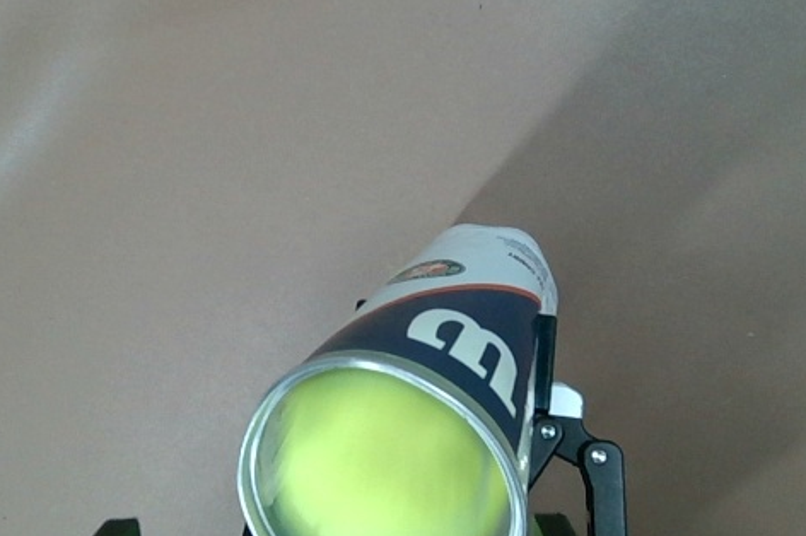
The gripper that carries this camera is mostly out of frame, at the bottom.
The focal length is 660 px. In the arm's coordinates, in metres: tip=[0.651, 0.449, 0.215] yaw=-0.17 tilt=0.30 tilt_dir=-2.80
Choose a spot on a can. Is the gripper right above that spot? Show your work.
Can: pixel (383, 475)
Going straight down, the gripper lands at: (338, 526)
Gap right in the image ≈ 0.014 m
Gap up in the image ≈ 0.021 m
Image right, in the arm's axes = (cos(yaw), sin(yaw)) = (cos(-0.17), sin(-0.17)) = (0.986, -0.169)
Image up, in the arm's axes = (-sin(yaw), cos(yaw)) = (0.169, 0.986)
Move = gap right * image right + gap up * image up = 0.014 * (0.986, -0.169) + 0.021 * (0.169, 0.986) = (0.017, 0.018) m
New position = tip + move = (0.651, 0.449) + (0.017, 0.018) = (0.668, 0.467) m
Length of the move = sqrt(0.017^2 + 0.018^2) = 0.025 m
Lined up (within 0.02 m)? 0.025 >= 0.02, so no
